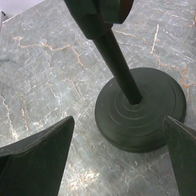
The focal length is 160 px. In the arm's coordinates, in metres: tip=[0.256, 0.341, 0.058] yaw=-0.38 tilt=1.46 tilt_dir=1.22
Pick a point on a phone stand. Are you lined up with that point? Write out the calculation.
Phone stand: at (158, 98)
Going straight down, the gripper lands at: (125, 132)
Gap right in the image ~ 0.041 m
Gap up in the image ~ 0.036 m
Image right, in the arm's axes = (cos(yaw), sin(yaw)) = (cos(-0.38), sin(-0.38)) = (0.929, -0.371)
Image up, in the arm's axes = (-sin(yaw), cos(yaw)) = (0.371, 0.929)
Move = gap right * image right + gap up * image up = 0.041 * (0.929, -0.371) + 0.036 * (0.371, 0.929) = (0.051, 0.018) m
Goal = tip + move = (0.256, 0.341) + (0.051, 0.018) = (0.307, 0.359) m
Distance to move = sqrt(0.051**2 + 0.018**2) = 0.054 m
Lined up (within 0.02 m)? 0.054 >= 0.02, so no
